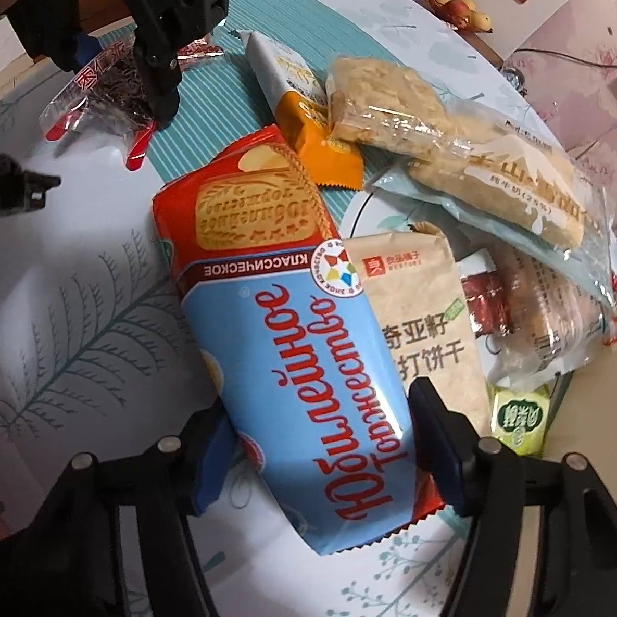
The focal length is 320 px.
### If this photo were rotated 180 degrees, which side would the cracker pouch be on, right or left?
left

### With focus locked on the biscuit pack, does the cracker pouch sit in front of the focus or behind the focus?
behind the focus

### A point one quarter of the way from the cracker pouch toward the biscuit pack lies on which side of the cracker pouch, right or left?
left

### Which statement about distance from the camera is true: the cracker pouch is nearer or the biscuit pack is nearer?
the biscuit pack is nearer

